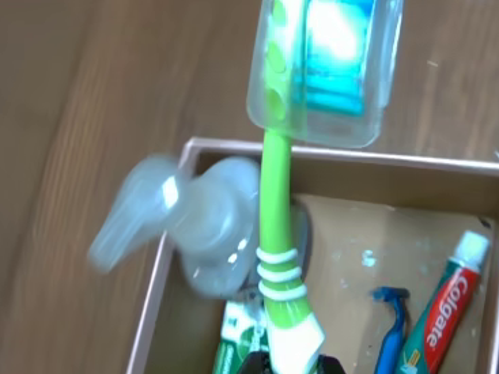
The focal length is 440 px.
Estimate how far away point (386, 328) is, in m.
0.305
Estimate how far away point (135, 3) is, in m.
0.474
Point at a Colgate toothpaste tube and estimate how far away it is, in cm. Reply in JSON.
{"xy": [426, 346], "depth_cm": 27.7}
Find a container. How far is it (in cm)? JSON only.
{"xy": [392, 204], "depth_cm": 31.7}
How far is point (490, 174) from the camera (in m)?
0.210
